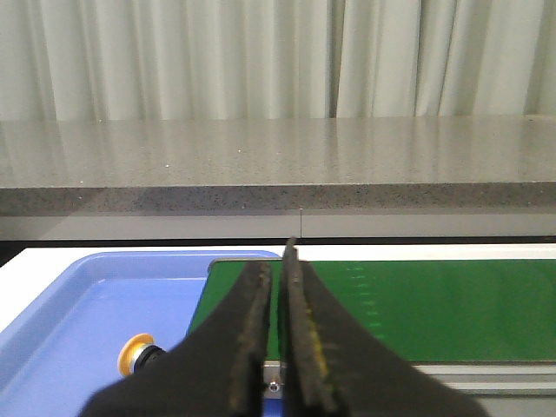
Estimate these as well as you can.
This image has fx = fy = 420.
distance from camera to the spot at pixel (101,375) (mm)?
386 mm.
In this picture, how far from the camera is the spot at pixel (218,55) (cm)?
113.3 cm.
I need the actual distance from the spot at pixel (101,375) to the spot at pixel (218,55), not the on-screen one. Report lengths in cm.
91.2 cm.
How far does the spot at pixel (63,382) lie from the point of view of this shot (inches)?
14.9 in.
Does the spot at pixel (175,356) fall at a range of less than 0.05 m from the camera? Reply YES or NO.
NO.
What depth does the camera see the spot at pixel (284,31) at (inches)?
44.8 in.
